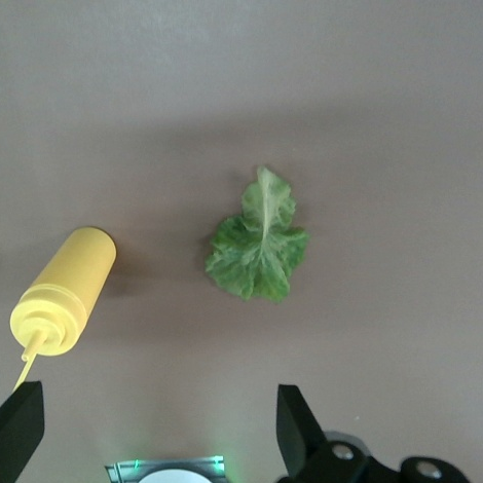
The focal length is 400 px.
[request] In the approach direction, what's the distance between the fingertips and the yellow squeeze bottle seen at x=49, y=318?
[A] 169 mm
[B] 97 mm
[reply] [A] 169 mm
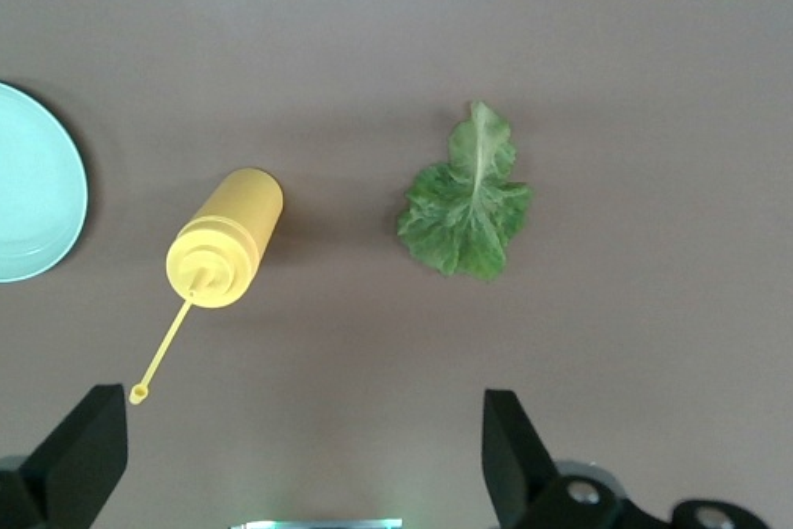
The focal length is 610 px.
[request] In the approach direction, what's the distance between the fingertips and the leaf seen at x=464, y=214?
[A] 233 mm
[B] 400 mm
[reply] [B] 400 mm
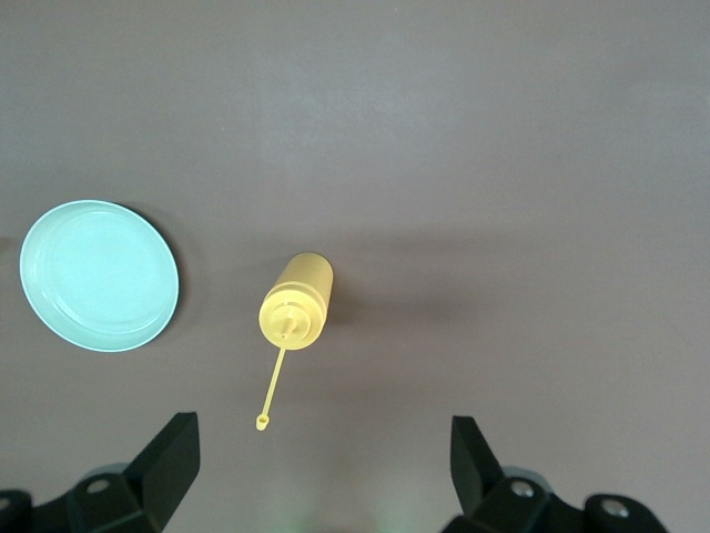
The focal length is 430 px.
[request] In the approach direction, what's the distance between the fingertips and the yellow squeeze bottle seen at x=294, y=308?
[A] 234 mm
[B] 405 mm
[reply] [A] 234 mm
